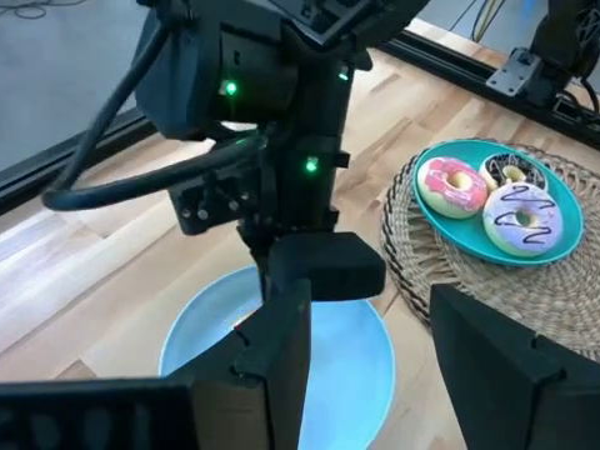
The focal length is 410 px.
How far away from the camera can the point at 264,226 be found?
0.931 ft

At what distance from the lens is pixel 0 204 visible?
43.7 cm

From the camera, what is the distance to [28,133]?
1828mm

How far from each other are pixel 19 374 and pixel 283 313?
0.351m

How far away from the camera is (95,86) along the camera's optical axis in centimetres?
209.6

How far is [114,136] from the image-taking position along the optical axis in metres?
0.511

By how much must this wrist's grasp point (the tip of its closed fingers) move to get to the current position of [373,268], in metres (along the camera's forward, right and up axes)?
(0.135, 0.024, -0.005)

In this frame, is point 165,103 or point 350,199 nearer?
point 165,103

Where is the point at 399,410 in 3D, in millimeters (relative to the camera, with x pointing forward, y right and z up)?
(338, 86, -160)

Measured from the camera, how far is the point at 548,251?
42.4 centimetres

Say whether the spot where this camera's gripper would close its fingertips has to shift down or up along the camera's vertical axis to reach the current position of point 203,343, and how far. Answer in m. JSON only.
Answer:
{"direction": "down", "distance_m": 0.081}

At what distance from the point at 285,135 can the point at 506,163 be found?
350 mm

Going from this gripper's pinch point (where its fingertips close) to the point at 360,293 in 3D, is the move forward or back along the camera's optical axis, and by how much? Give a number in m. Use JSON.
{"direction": "forward", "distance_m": 0.138}

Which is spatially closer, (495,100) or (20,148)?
(495,100)

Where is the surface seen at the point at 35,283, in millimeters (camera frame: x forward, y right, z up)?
(393, -241, -53)

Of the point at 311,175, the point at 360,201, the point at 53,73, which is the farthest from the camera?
the point at 53,73

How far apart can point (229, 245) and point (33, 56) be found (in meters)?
2.373

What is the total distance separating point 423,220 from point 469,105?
0.308 meters

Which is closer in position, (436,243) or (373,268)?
(373,268)

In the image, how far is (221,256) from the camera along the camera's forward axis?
1.406 feet

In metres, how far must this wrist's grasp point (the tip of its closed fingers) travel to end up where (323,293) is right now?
0.131

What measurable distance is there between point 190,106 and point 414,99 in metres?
0.531

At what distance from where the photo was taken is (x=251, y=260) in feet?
1.400

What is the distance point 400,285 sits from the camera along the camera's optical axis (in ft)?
1.365

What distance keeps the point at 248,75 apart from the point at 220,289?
219 millimetres

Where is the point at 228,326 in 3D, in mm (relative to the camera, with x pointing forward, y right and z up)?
(374, -64, -92)

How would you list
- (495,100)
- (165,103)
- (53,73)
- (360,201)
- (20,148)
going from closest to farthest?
(165,103)
(360,201)
(495,100)
(20,148)
(53,73)
